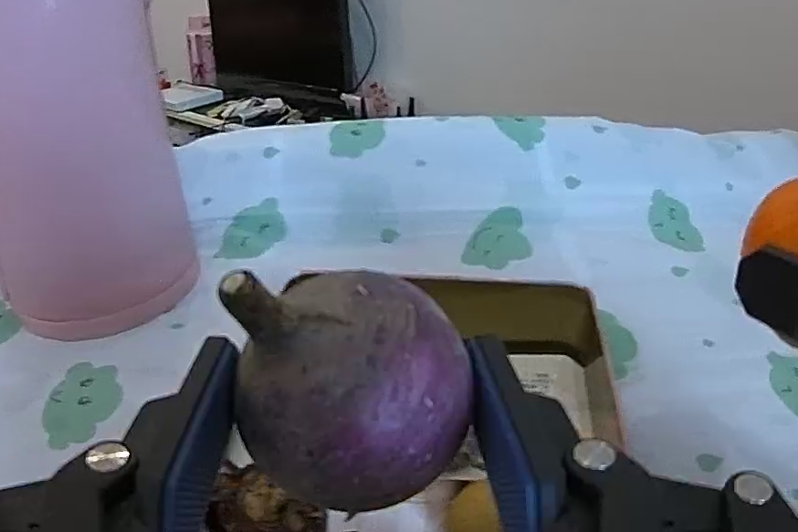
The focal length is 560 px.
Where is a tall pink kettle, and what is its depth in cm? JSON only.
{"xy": [80, 219], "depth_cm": 28.2}
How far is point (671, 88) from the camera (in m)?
1.207
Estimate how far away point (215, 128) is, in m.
1.931
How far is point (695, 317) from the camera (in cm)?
28.4
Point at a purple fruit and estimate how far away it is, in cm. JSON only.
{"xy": [354, 383], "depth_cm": 9.1}
